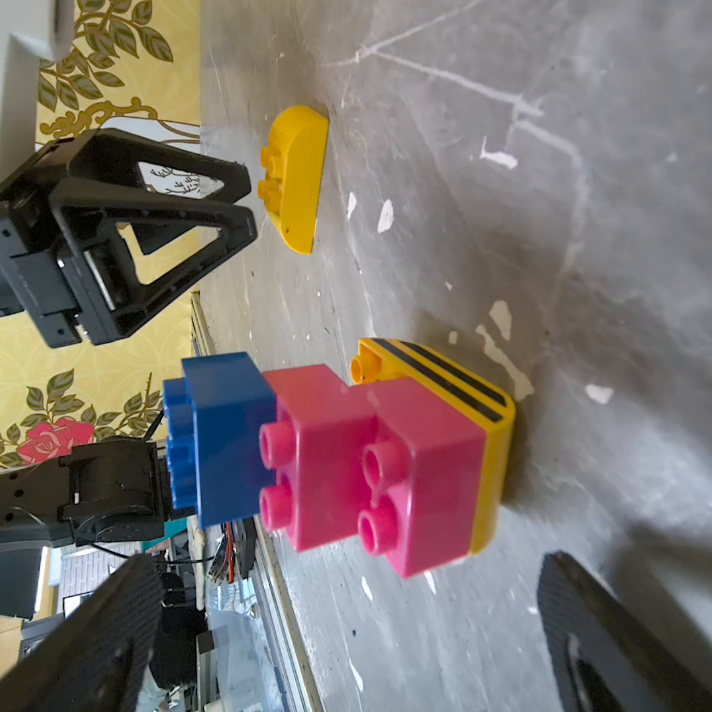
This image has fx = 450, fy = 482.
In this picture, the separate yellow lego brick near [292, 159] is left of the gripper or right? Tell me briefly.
That's left.
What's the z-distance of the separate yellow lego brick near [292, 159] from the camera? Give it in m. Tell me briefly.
0.210m or so.
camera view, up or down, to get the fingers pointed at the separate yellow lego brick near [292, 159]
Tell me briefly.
Up, in the image.
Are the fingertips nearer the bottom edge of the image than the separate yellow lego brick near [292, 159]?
Yes.
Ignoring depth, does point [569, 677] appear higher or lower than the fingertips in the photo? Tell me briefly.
In the photo, point [569, 677] appears lower than the fingertips.
